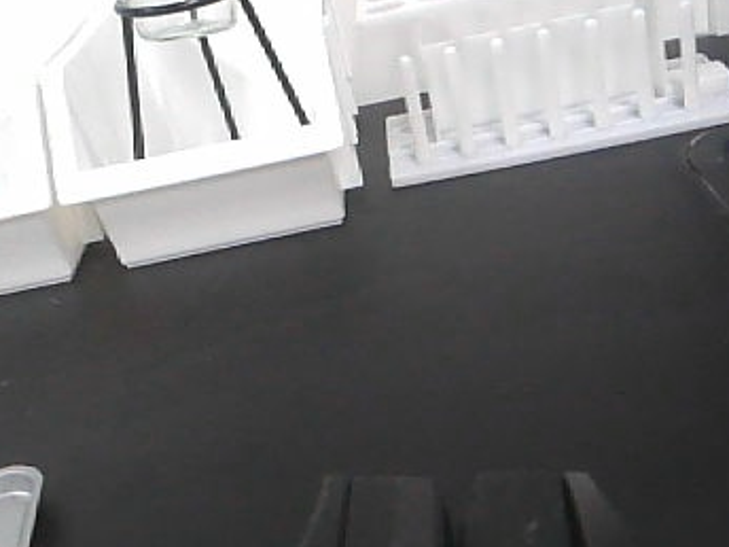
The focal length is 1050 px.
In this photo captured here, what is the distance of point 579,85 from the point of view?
64.2cm

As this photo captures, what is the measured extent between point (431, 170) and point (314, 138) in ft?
0.313

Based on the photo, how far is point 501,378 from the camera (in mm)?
438

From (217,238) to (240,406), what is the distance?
16.9cm

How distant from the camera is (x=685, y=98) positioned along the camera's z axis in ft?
2.062

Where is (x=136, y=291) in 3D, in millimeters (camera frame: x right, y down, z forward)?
(-124, 10, 589)

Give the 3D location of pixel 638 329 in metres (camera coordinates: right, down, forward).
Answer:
(0.119, 0.024, 0.446)

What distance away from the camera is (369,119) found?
751 millimetres

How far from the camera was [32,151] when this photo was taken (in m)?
0.588

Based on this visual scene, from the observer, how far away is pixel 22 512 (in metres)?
0.422

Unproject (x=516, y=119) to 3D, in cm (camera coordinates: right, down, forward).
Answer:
(9.3, -9.5, 63.9)

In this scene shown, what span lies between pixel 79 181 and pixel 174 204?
5.1 cm

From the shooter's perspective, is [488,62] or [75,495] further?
[488,62]

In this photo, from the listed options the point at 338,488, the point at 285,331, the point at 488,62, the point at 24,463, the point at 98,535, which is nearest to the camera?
the point at 338,488

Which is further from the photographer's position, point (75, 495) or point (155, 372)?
point (155, 372)

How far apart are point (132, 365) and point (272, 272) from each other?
9.4cm

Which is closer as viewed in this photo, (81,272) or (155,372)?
(155,372)

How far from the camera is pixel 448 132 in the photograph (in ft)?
2.159

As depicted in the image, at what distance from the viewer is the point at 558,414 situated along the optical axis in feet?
1.337

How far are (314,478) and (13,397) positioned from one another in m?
0.183

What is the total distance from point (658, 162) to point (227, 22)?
10.43 inches

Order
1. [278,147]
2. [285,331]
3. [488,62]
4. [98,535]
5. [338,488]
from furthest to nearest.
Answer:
[488,62], [278,147], [285,331], [98,535], [338,488]

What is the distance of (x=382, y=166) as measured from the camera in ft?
2.203
